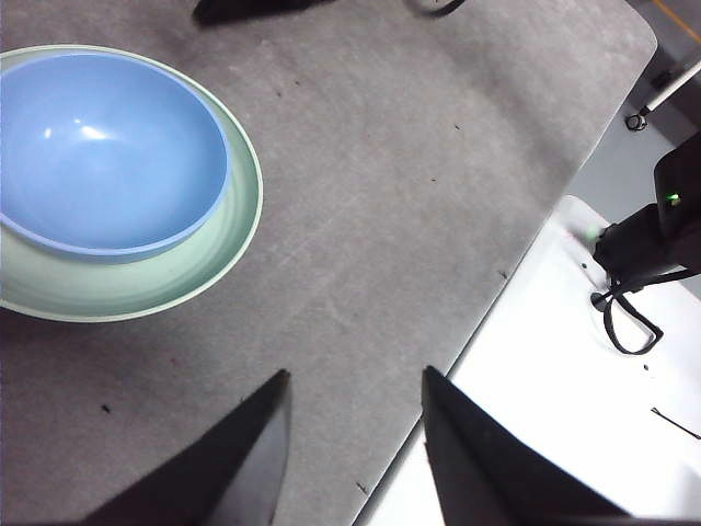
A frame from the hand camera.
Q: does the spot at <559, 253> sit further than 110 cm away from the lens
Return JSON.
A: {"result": false}
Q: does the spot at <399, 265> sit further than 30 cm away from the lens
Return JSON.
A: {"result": true}
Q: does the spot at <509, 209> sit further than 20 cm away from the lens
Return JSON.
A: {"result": true}
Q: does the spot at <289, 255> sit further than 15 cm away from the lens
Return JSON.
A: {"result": true}
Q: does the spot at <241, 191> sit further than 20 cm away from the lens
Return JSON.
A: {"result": true}
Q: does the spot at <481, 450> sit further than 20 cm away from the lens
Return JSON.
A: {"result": false}
